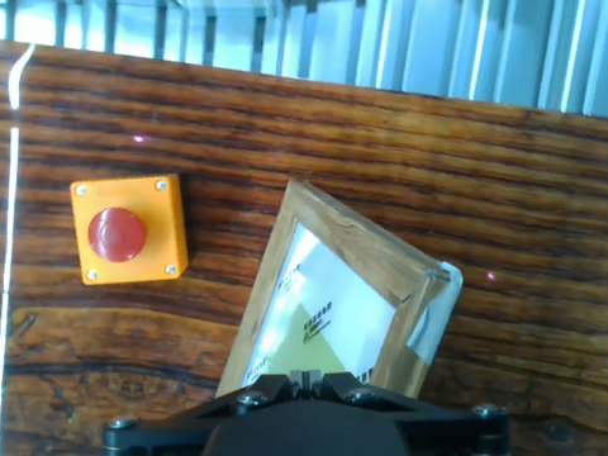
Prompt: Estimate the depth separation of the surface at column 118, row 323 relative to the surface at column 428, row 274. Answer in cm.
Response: 25.9

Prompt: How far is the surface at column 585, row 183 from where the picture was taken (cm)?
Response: 48.2

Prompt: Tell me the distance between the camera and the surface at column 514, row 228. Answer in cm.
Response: 48.7

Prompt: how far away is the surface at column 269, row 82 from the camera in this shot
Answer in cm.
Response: 46.7

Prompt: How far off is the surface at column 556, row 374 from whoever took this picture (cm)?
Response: 50.6

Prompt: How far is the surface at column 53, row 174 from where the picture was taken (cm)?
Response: 47.6

